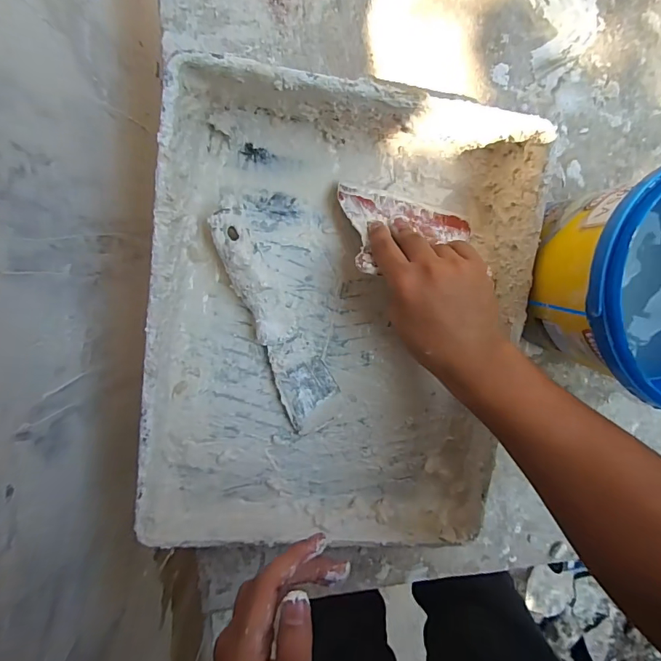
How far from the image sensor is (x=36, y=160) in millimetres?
316

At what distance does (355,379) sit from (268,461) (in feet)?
0.323

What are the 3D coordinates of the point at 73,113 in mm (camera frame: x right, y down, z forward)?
(-211, -180, 359)

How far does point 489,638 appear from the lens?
0.515 meters

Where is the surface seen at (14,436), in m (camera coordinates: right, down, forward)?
(-0.213, 0.070, 0.317)

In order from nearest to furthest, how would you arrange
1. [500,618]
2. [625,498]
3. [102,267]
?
[625,498] → [102,267] → [500,618]

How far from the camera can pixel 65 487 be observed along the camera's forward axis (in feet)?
1.269

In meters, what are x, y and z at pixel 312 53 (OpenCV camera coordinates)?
(-0.015, -0.237, 0.354)

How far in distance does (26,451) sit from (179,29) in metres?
0.342

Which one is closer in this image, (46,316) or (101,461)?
(46,316)

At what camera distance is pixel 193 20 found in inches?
13.53

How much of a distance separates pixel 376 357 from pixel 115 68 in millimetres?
382

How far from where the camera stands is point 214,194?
35.3 cm

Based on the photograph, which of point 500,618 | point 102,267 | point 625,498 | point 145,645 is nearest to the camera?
point 625,498

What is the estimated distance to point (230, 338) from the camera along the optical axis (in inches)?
14.16

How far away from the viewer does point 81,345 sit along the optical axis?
395mm

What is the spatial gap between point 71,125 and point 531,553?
1.877 feet

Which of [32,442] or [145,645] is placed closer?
[32,442]

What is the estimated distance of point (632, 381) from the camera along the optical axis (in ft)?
0.865

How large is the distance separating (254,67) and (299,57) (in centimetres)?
10.4

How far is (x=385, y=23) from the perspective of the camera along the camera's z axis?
0.356 metres

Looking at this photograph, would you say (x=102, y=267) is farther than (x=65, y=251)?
Yes

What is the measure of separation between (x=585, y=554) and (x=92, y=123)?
49.7 centimetres
